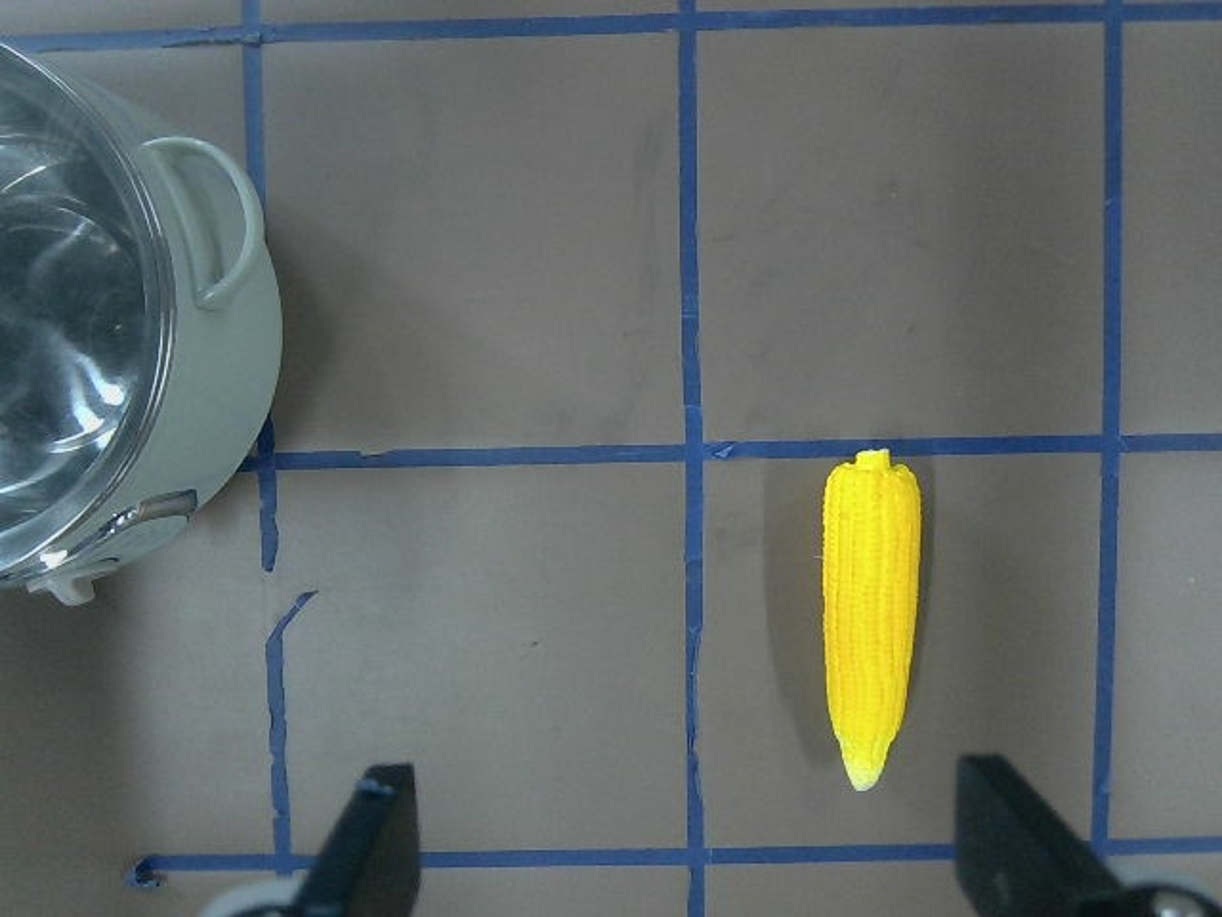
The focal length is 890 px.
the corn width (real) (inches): 1.9
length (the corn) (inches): 7.3
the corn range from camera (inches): 18.1
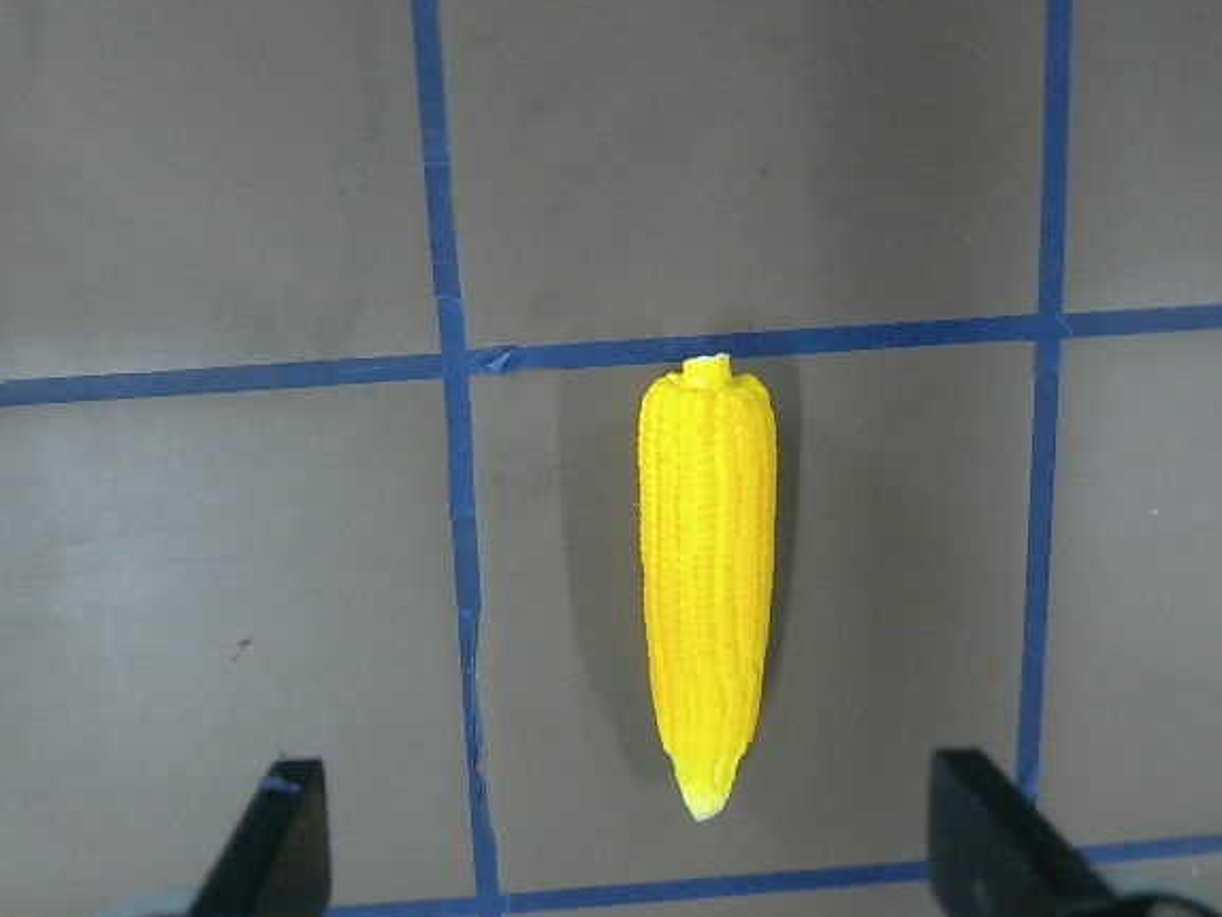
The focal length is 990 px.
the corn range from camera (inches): 13.7
